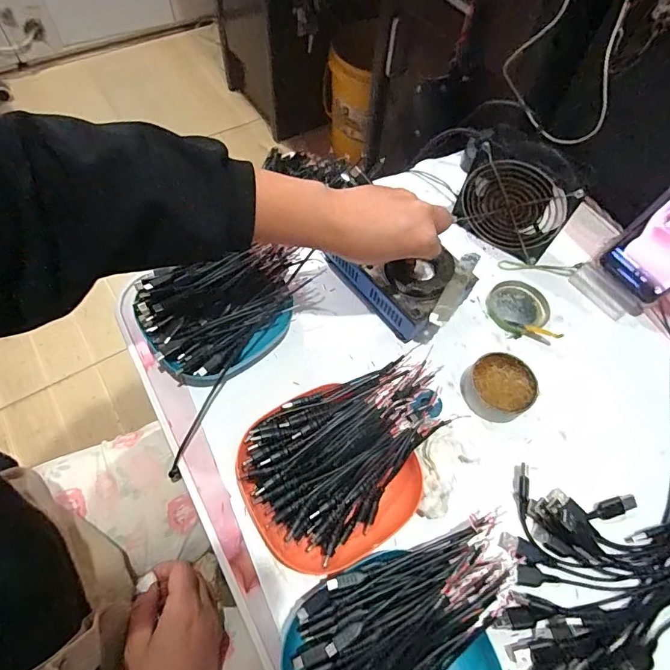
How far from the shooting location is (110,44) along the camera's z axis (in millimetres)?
1512

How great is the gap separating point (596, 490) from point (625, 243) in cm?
27.2

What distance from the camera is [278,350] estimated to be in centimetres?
44.4

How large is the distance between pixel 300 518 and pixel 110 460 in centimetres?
22.0

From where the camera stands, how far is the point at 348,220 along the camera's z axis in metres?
0.35

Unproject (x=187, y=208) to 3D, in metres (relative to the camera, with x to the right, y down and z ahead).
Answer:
(-0.106, -0.091, 0.315)

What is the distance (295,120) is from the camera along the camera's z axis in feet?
4.85

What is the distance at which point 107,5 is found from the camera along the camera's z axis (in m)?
1.45

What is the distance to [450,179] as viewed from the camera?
0.60m

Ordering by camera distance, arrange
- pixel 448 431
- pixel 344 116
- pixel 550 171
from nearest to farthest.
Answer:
pixel 448 431
pixel 550 171
pixel 344 116

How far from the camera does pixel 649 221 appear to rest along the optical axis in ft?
1.54

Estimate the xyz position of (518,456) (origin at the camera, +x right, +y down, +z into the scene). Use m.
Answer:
(0.172, 0.114, 0.410)

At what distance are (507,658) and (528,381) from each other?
8.92 inches

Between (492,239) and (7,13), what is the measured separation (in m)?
1.66

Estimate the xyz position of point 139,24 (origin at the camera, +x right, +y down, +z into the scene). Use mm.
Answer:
(-677, -1075, 1514)

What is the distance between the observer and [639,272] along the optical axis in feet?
1.58

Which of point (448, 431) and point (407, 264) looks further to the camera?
point (407, 264)

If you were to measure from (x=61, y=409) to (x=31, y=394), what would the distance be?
75 mm

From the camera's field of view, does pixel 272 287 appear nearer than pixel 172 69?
Yes

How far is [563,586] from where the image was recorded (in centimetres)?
35.9

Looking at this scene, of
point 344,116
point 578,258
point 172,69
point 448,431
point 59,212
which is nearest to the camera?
point 59,212

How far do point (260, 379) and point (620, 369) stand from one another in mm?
378

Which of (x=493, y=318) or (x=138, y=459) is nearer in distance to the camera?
(x=138, y=459)
